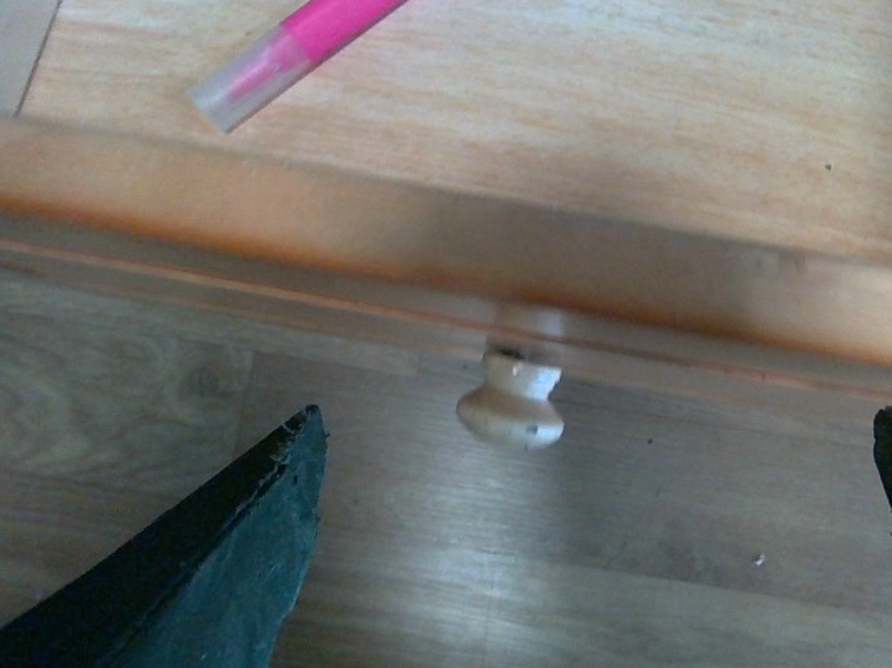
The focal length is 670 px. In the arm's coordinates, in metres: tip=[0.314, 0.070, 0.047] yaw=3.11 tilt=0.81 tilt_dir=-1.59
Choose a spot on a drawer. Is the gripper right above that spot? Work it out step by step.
Drawer: pixel (667, 276)
Where the gripper would land: (570, 439)
Offset right in the image: about 0.009 m
Offset up in the image: about 0.017 m
Image right, in the arm's axes = (cos(yaw), sin(yaw)) = (cos(3.11), sin(3.11)) = (-1.000, 0.032)
Image up, in the arm's axes = (-sin(yaw), cos(yaw)) = (-0.032, -1.000)
Move = offset right * image right + offset up * image up = 0.009 * (-1.000, 0.032) + 0.017 * (-0.032, -1.000) = (-0.010, -0.017) m
Target = tip + move = (0.314, 0.070) + (-0.010, -0.017) = (0.304, 0.053) m
Length of the move = sqrt((-0.010)^2 + (-0.017)^2) = 0.01972 m
Lined up (within 0.02 m)? 0.01972 < 0.02, so yes
